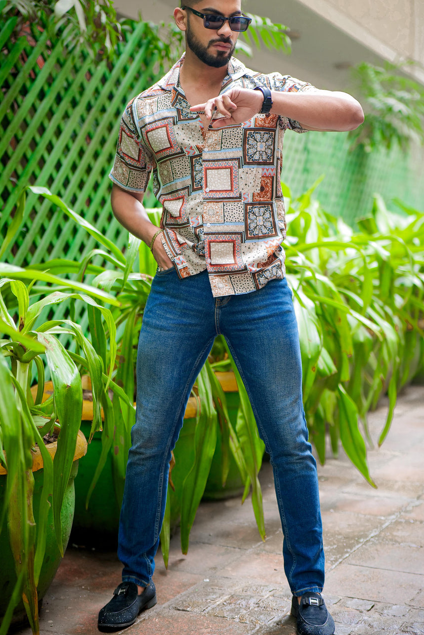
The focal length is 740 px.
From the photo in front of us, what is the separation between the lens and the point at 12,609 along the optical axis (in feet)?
4.89

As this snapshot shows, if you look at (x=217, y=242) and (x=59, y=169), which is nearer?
(x=217, y=242)

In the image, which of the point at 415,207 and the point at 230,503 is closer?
the point at 230,503

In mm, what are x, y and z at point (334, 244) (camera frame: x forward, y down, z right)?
(3094, -310, 517)

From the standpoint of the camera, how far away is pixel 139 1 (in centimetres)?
447

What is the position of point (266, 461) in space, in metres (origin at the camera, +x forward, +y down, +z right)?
(3.46, 0.67, 0.25)

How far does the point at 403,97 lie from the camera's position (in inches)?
252

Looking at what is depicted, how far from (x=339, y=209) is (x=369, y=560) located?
4.23 metres

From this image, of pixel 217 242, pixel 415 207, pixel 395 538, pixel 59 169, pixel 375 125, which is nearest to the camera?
pixel 217 242

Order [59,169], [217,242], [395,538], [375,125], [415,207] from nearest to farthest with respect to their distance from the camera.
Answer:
[217,242] → [395,538] → [59,169] → [375,125] → [415,207]

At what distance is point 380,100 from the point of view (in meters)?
6.24

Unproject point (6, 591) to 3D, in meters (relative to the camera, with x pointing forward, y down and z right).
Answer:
(1.88, 0.70, -0.52)

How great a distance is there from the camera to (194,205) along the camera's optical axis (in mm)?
1838

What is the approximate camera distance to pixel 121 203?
2.04m

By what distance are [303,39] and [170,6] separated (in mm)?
1576

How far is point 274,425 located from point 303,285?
122 cm

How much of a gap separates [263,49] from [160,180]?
448 centimetres

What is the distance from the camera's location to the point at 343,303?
9.65 ft

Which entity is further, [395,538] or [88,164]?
[88,164]

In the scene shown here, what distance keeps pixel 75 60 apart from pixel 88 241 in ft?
2.46

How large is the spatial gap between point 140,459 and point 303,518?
0.44 metres

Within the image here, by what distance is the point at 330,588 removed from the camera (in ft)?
7.24

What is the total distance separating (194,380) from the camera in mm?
1943
